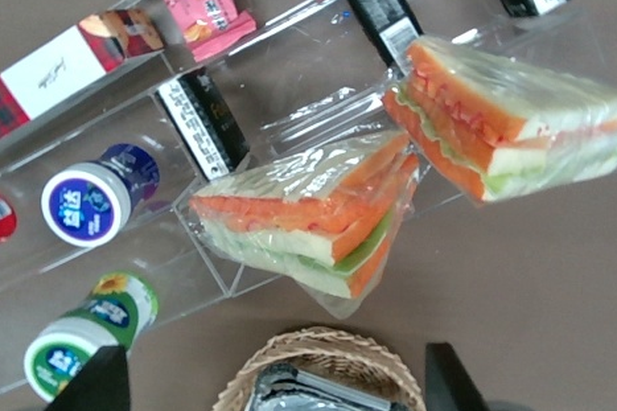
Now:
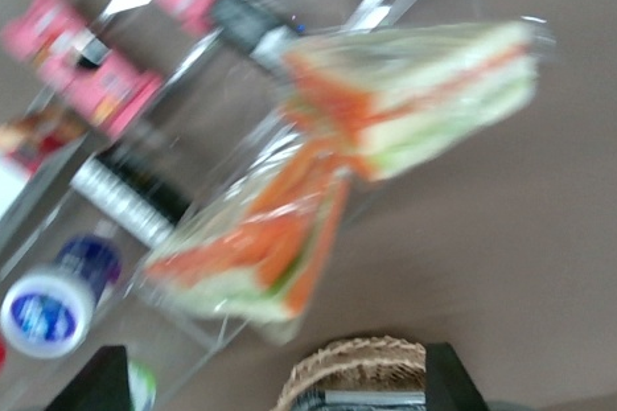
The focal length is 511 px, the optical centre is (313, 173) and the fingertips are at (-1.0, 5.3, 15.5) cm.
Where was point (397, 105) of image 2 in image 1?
[530, 137]
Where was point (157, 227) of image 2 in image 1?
[216, 165]
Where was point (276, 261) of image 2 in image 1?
[350, 239]
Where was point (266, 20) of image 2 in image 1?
[401, 6]
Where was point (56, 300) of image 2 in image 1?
[99, 198]
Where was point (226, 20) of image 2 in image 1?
out of view
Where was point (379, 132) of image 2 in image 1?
[501, 156]
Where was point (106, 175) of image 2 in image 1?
[189, 97]
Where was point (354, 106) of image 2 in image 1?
[488, 123]
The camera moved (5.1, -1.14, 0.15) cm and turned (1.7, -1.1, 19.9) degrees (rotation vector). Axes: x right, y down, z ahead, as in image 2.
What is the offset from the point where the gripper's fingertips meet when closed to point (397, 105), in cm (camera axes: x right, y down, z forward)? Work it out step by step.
In image 1: (530, 137)
Lens distortion: small
With the camera's turn undone = (530, 137) rotated by (-1.7, 1.1, -19.9) degrees = (518, 78)
Shift in x = 518 - 397 = 121 px
Pixels from centre = 518 - 313 = 205 px
Depth = (focal length · move right - pixels from centre · move ahead) / shift = (511 · 5.1 - 205 · 0.15) / 121 = (2606.1 - 30.75) / 121 = 2575.35 / 121 = 21.3 cm
Right of the camera = (x - centre x) · depth / focal length = (397 - 313) · 21.3 / 511 = 3.5 cm
Down from the camera = (y - centre y) · depth / focal length = (105 - 173) · 21.3 / 511 = -2.8 cm
From the fingertips = (right, down, depth) - fingertips = (3.5, -2.8, 21.3) - (-1.0, 5.3, 15.5) = (4.5, -8.1, 5.8) cm
Between the fingers? no
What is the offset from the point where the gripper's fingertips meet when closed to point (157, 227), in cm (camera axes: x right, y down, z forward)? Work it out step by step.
In image 1: (216, 165)
Lens distortion: small
With the camera's turn undone = (216, 165) rotated by (-1.7, 1.1, -19.9) degrees = (232, 212)
Shift in x = 232 - 157 = 75 px
Pixels from centre = 232 - 313 = -81 px
Depth = (focal length · move right - pixels from centre · move ahead) / shift = (511 · 5.1 - (-81) · 0.15) / 75 = (2606.1 - (-12.15)) / 75 = 2618.25 / 75 = 34.9 cm
Right of the camera = (x - centre x) · depth / focal length = (157 - 313) · 34.9 / 511 = -10.7 cm
Down from the camera = (y - centre y) · depth / focal length = (227 - 173) · 34.9 / 511 = 3.7 cm
From the fingertips = (right, down, depth) - fingertips = (-10.7, 3.7, 34.9) - (-1.0, 5.3, 15.5) = (-9.7, -1.6, 19.4) cm
Between the fingers? no
